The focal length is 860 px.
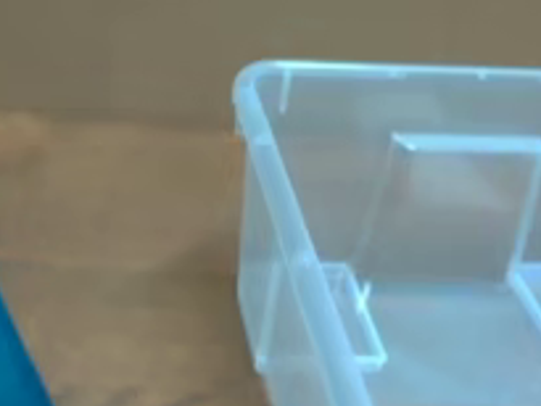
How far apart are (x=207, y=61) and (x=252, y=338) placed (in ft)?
0.760

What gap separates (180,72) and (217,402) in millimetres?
267

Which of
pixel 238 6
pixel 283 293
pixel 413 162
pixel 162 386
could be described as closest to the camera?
pixel 283 293

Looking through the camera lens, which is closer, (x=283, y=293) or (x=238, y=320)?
(x=283, y=293)

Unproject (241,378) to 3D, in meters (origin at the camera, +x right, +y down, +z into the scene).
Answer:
(-0.017, 0.090, 0.459)

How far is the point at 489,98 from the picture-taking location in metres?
0.483

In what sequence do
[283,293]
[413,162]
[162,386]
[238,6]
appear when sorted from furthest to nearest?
1. [238,6]
2. [413,162]
3. [162,386]
4. [283,293]

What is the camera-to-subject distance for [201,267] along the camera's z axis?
523 millimetres

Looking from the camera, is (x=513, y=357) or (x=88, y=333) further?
(x=513, y=357)

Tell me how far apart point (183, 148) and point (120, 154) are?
48mm

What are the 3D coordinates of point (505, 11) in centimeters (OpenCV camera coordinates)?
(16.4, -13.7, 62.9)

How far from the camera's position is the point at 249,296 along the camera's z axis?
0.474m

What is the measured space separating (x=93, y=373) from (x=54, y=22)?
10.49 inches

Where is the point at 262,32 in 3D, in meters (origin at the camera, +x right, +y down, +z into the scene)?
(-0.007, -0.122, 0.614)

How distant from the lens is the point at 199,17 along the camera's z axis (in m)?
0.600

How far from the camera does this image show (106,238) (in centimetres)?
52.8

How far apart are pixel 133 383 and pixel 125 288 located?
0.069 metres

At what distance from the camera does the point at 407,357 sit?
0.490m

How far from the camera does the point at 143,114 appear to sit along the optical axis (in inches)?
25.20

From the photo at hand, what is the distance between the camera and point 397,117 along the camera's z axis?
479 mm

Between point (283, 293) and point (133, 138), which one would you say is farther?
point (133, 138)

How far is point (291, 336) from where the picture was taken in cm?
38.6

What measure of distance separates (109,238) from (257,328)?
11.9cm
